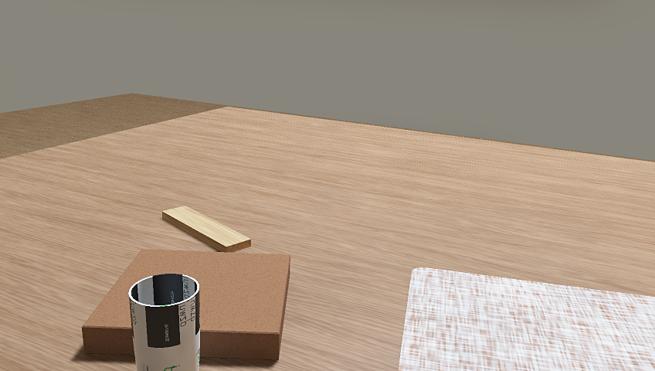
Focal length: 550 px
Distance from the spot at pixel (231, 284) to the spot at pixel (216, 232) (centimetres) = 14.2
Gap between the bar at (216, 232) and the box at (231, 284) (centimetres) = 4.1
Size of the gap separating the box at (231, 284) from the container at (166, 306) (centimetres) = 1.3
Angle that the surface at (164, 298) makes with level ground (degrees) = 89
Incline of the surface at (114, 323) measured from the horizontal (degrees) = 2
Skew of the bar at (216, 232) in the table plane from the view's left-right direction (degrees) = 45
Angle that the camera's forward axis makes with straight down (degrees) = 72
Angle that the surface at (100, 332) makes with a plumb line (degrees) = 0
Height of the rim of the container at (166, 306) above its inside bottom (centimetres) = 6.5
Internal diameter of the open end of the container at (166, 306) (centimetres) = 3.8
